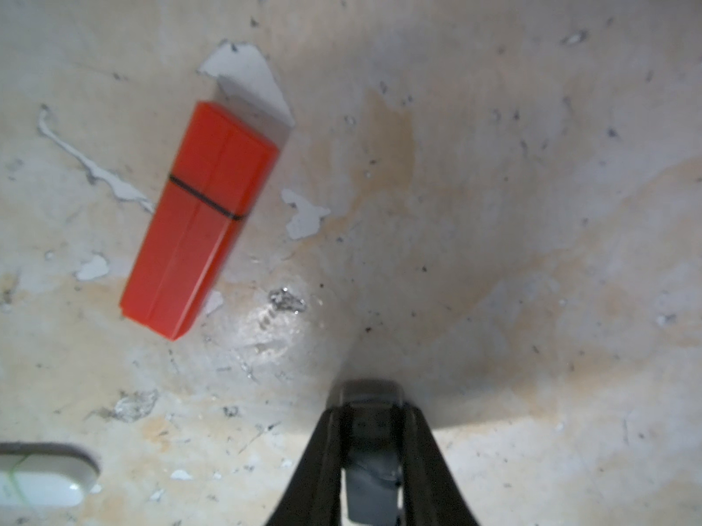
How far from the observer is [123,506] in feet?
0.38

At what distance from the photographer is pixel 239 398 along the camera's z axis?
93 millimetres

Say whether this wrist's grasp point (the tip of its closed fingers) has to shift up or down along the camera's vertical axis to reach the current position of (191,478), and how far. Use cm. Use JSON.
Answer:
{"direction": "down", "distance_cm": 2.2}

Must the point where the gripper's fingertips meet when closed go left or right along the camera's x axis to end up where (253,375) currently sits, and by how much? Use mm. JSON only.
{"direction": "left", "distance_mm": 32}

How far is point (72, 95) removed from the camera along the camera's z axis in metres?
0.07

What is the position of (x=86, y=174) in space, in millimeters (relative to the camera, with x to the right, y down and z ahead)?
(-62, -19, 71)

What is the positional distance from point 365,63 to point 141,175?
5.7 centimetres

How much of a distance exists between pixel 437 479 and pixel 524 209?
2.42 inches

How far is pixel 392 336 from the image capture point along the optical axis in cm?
8.2

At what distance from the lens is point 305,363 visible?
0.282 ft

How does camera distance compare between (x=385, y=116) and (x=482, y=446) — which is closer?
(x=385, y=116)

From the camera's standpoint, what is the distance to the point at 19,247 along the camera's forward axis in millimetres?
77

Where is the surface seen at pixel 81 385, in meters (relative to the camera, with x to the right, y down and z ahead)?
(-0.082, 0.035, 0.093)

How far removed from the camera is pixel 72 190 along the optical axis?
7.2 centimetres

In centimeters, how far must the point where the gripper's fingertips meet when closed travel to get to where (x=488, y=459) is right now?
4.4

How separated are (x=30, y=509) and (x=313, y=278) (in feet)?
0.46

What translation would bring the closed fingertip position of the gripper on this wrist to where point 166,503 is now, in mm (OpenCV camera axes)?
(-72, 34, 17)

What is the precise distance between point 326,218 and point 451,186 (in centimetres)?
3.0

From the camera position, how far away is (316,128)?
0.214 feet

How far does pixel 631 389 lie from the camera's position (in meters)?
0.09

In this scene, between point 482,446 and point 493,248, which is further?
point 482,446

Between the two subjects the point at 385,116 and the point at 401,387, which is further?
the point at 401,387

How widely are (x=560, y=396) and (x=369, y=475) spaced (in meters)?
0.06

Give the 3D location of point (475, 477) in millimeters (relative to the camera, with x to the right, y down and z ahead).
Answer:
(43, 69, 101)

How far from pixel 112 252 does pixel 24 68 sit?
0.127ft
